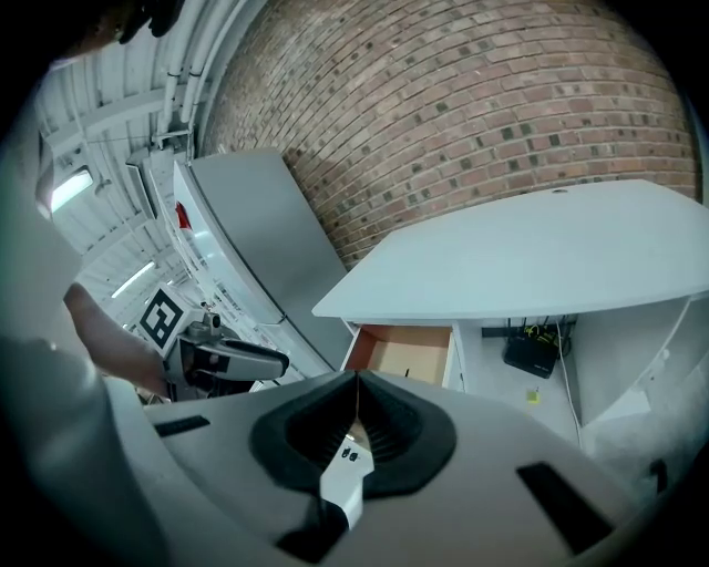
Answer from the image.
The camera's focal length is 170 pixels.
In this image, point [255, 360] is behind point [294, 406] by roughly 4.3 inches.
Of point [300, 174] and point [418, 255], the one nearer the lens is point [418, 255].
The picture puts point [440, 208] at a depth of 25.4 inches.
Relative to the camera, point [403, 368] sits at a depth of 17.7 inches.
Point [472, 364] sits 17.6 inches from the camera.
